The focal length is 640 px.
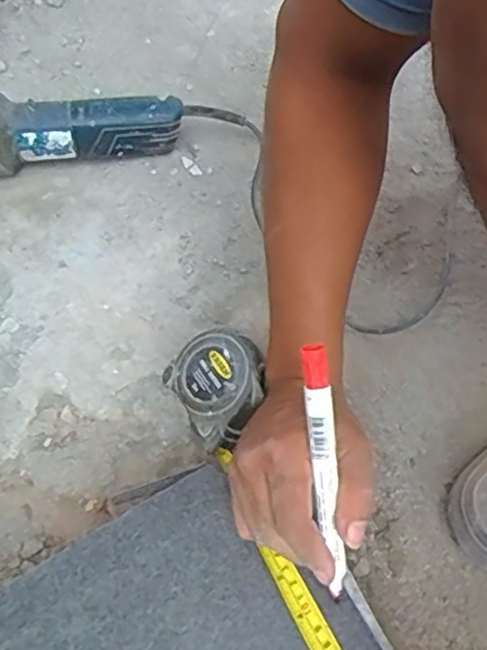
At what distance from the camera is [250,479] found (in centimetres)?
38.4

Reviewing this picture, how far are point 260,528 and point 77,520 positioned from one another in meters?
0.22

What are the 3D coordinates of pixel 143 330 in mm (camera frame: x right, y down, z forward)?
(-93, 4, 616)

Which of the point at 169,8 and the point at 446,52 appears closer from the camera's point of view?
the point at 446,52

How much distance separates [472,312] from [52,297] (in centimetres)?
40.7

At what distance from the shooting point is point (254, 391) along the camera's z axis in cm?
45.7

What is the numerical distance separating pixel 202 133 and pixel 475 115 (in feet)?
1.75

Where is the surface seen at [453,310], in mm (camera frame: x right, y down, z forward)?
(204, -15, 604)

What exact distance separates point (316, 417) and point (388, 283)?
0.979 feet

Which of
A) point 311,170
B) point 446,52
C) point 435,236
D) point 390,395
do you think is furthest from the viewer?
point 435,236

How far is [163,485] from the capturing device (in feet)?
1.79

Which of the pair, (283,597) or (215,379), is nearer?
(283,597)

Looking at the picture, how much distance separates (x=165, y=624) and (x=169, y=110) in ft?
1.67

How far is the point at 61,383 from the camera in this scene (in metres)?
0.59

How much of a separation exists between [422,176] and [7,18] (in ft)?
1.99

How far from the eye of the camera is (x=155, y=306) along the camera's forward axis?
2.060 ft

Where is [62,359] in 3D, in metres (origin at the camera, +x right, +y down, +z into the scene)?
(-0.163, 0.030, 0.601)

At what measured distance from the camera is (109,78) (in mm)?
816

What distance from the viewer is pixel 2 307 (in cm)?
64.5

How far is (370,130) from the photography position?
41.1cm

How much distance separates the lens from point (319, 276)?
1.370 ft

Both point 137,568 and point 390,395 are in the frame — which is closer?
point 137,568

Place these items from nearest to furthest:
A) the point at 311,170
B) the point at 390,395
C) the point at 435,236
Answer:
the point at 311,170 → the point at 390,395 → the point at 435,236
